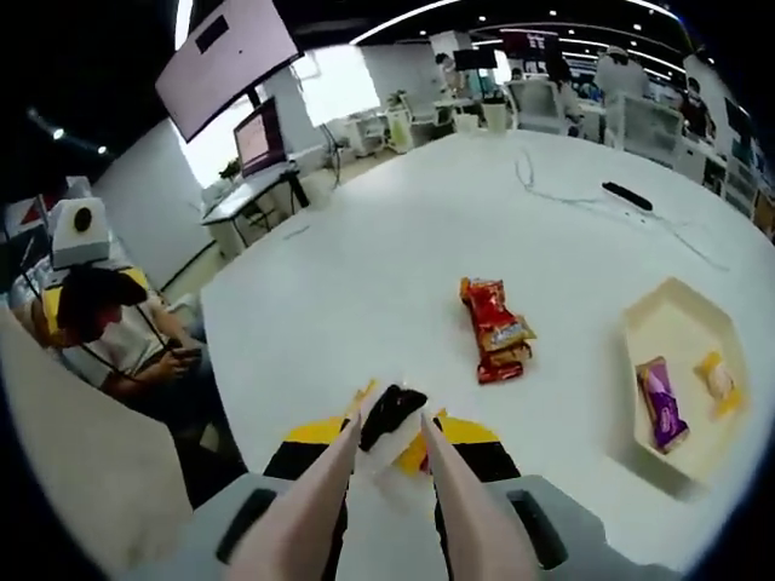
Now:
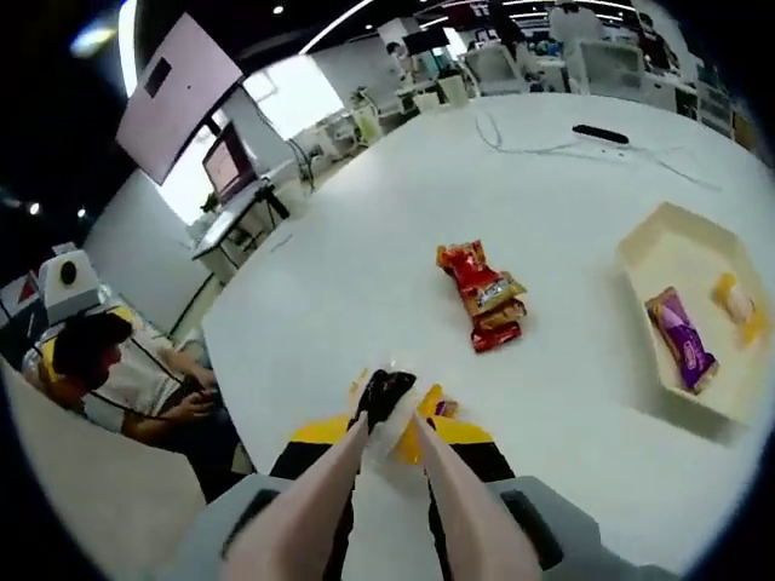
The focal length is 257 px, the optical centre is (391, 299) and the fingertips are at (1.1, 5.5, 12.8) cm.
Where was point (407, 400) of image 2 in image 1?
[416, 417]
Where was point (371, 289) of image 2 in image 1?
[385, 302]
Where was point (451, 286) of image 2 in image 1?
[465, 316]
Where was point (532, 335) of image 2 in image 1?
[532, 377]
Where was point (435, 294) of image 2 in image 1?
[448, 322]
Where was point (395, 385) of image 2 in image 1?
[407, 401]
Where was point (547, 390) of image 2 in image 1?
[537, 428]
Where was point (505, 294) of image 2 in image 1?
[517, 337]
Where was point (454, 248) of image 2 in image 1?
[479, 284]
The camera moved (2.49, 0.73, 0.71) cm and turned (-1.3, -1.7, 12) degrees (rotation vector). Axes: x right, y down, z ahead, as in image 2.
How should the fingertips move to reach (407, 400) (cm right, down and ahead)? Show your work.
In image 1: (416, 417)
Lens distortion: too large to triangulate
Estimated depth: about 14.1 cm
Right of the camera: about 0.9 cm
Down from the camera: about 5.9 cm
From the fingertips = (right, down, depth) - fingertips = (0.9, 5.9, 14.1) - (1.1, 5.5, 12.8) = (-0.2, 0.4, 1.3) cm
Between the fingers? maybe
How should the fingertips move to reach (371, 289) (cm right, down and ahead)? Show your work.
In image 1: (385, 302)
Lens distortion: small
With the camera's turn undone = (385, 302) rotated by (1.3, 1.7, -12) degrees = (393, 297)
Disparity in x = 393 - 371 = 22 px
Pixels from centre = 393 - 391 = 2 px
Depth = (focal length * move right - pixels from centre * move ahead) / disparity = (257 * 2.49 - 2 * 0.71) / 22 = (639.93 - 1.42) / 22 = 638.51 / 22 = 29.0 cm
Right of the camera = (x - centre x) * depth / focal length = (371 - 391) * 29.0 / 257 = -2.3 cm
Down from the camera = (y - centre y) * depth / focal length = (289 - 299) * 29.0 / 257 = -1.1 cm
From the fingertips = (right, down, depth) - fingertips = (-2.3, -1.1, 29.0) - (1.1, 5.5, 12.8) = (-3.4, -6.6, 16.2) cm
Between the fingers? no
